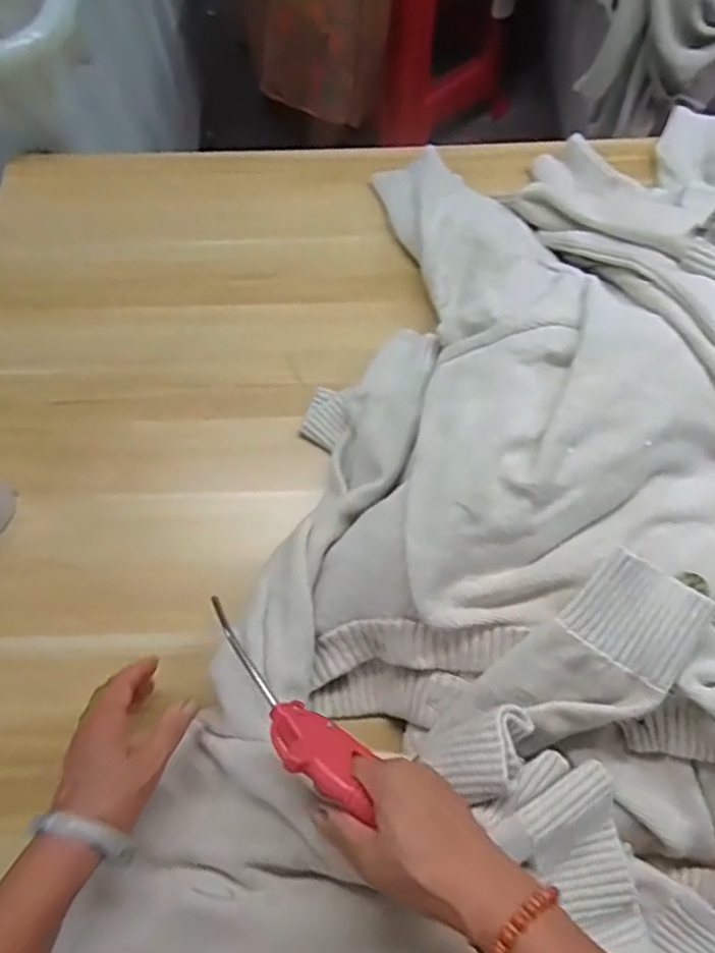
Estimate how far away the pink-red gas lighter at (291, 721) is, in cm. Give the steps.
Opposite edges: (211, 597), (374, 827)
Actual span: about 18.9 cm
Span in the image = sqrt((374 - 211)^2 + (827 - 597)^2) = 282 px
Focal length: about 670 px
Depth = focal length * actual span / span in the image = 670 * 18.9 / 282 = 44.9 cm
